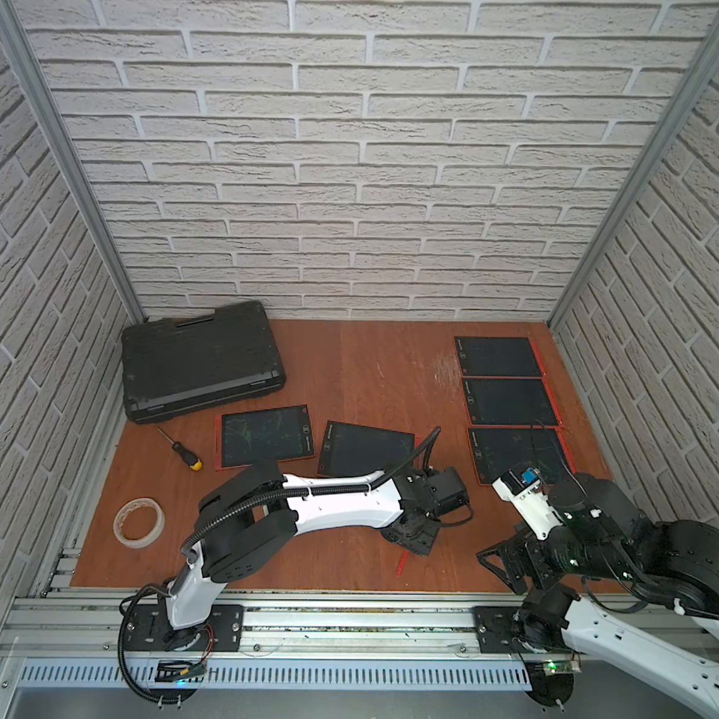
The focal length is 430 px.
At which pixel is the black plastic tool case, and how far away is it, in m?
(230, 353), 1.078 m
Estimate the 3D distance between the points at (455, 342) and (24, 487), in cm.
102.8
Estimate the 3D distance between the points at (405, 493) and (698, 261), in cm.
69.4
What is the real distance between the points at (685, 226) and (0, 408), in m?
1.269
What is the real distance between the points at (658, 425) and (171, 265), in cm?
117.3
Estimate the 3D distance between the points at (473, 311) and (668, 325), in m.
0.479
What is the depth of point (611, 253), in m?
1.038
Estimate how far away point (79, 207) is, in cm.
96.1
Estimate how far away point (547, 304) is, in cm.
122.5
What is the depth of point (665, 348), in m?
0.861
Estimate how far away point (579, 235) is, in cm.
105.9
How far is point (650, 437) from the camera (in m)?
0.903
